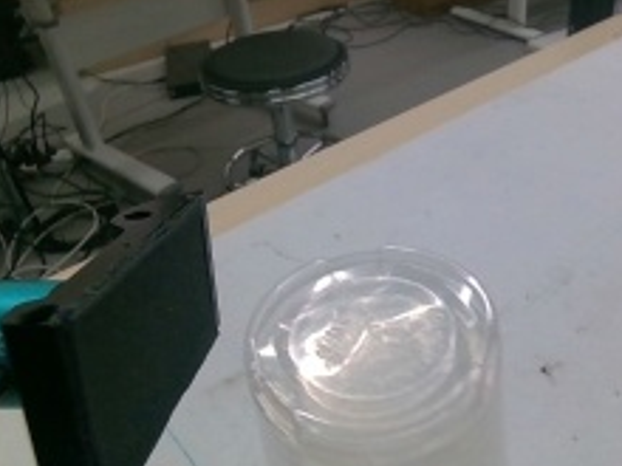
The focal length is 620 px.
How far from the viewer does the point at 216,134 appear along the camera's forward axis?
6.443 feet

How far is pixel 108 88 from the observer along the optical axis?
234.7 centimetres

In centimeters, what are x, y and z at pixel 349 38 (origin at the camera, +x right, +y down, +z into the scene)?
(16.1, -79.5, 248.8)

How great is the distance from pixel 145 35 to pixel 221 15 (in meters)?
0.262

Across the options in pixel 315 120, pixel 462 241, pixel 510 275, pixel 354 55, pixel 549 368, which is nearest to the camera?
pixel 549 368

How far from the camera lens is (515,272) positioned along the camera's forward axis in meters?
0.388

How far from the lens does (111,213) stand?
1637mm

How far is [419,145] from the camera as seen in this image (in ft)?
1.747

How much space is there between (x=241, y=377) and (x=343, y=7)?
2.714 m

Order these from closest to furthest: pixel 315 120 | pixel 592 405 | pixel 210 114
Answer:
1. pixel 592 405
2. pixel 315 120
3. pixel 210 114

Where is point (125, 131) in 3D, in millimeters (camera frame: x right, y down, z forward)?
(-574, -324, 2054)

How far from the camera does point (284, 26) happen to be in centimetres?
272.4

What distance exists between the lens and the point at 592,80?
1.953 ft

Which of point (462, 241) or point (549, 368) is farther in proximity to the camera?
point (462, 241)

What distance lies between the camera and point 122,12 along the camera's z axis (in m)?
1.770

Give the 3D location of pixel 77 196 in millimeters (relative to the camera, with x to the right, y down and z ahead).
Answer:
(-600, -98, 1724)

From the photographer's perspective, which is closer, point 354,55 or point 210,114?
point 210,114

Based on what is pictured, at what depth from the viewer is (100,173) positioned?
1.761 meters

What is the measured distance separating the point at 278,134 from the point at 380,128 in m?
0.851

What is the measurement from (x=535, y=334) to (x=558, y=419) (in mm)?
58

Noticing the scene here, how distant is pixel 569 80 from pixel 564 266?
29.5 cm

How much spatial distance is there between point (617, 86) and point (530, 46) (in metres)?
1.783

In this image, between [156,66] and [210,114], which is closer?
[210,114]
